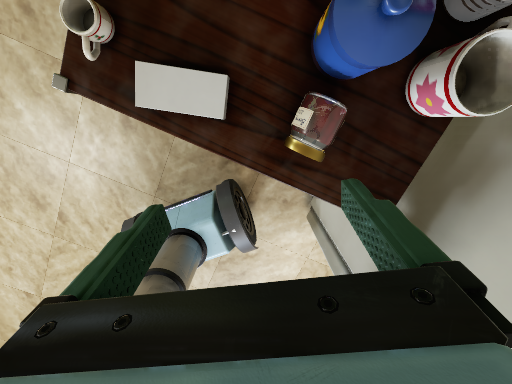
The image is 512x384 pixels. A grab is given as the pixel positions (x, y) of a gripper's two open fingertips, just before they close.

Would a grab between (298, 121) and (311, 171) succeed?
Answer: No

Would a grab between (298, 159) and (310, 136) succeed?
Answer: No

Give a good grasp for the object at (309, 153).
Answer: [[281, 138], [326, 159]]

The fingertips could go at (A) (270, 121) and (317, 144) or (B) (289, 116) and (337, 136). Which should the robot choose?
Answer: B

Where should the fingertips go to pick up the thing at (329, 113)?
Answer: [[294, 106], [342, 131]]

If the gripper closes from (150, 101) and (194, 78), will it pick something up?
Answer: No

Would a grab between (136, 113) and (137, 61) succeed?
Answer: No

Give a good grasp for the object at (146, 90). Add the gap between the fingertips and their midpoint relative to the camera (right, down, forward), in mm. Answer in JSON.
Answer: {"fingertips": [[183, 118], [186, 63]], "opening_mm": 90, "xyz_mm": [-124, -174, 417]}

